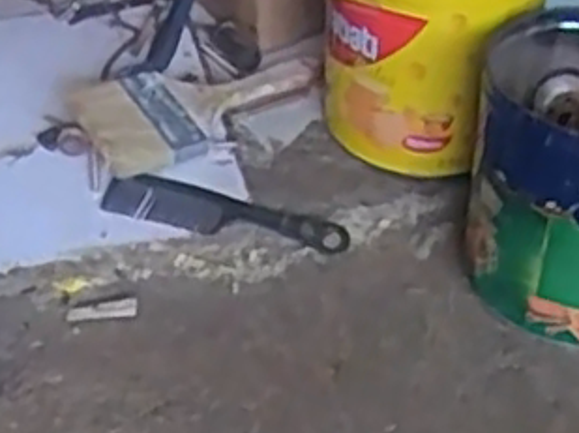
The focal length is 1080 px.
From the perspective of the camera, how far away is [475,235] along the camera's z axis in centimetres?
66.9

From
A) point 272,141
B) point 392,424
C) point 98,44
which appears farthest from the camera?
point 98,44

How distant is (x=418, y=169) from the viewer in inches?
28.99

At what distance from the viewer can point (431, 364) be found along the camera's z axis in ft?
2.101

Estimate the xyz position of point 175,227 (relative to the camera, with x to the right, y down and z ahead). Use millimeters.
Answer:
(-74, 7, 711)

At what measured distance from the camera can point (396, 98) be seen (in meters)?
0.691

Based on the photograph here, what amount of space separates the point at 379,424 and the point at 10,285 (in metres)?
0.251

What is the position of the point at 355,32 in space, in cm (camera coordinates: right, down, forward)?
(4.2, -11.7, 68.4)

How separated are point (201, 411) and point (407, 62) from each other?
0.799 ft

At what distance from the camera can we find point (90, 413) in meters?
0.627

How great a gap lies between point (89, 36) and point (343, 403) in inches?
15.41

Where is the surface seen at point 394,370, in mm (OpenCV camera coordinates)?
(61, 89, 637)

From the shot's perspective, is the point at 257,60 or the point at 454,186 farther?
the point at 257,60

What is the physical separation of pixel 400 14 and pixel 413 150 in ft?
0.341

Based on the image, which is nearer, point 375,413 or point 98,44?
point 375,413

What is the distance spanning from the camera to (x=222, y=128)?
2.513 feet

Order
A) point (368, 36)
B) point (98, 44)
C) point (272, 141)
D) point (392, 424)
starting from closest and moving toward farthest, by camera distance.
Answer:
point (392, 424) < point (368, 36) < point (272, 141) < point (98, 44)

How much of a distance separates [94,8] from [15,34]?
0.066 metres

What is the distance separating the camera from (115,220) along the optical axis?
718 millimetres

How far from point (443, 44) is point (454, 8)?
29 mm

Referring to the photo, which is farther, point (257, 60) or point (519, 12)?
point (257, 60)

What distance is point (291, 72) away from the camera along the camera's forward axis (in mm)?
811

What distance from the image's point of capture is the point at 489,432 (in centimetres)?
60.7
